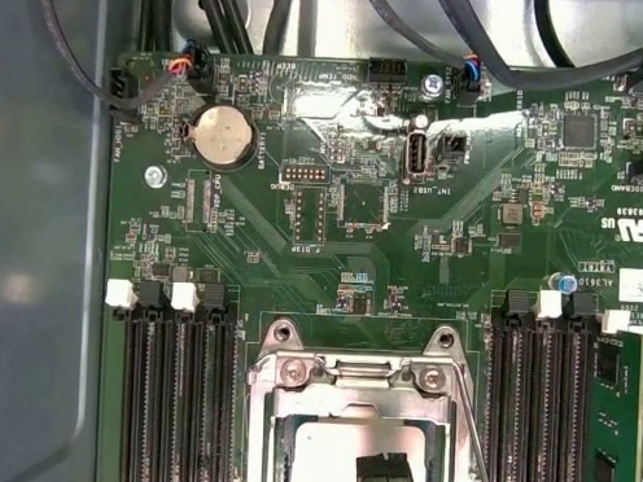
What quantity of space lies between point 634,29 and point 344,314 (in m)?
0.153

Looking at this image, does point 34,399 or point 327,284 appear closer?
point 34,399

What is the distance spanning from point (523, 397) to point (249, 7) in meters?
0.175

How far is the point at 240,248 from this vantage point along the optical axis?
17.9cm

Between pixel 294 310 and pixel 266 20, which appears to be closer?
pixel 294 310

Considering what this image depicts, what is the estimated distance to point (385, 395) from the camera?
0.166 m

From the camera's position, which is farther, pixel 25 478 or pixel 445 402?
pixel 445 402

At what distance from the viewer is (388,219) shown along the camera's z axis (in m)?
0.177

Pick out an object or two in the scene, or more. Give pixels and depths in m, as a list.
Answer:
- round coin battery (222, 136): 0.176 m
- green memory stick (609, 445): 0.149 m

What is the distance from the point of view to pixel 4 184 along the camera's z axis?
0.447ft

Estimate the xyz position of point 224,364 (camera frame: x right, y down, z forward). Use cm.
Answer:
(-3.3, 4.2, 17.4)

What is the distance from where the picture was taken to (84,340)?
173 millimetres

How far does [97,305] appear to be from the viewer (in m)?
0.178

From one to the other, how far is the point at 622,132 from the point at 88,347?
19.7 cm

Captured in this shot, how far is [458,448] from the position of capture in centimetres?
16.7

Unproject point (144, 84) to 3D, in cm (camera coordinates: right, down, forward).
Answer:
(-6.1, -5.4, 18.4)

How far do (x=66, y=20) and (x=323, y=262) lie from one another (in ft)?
0.355

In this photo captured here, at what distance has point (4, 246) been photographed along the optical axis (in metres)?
0.136
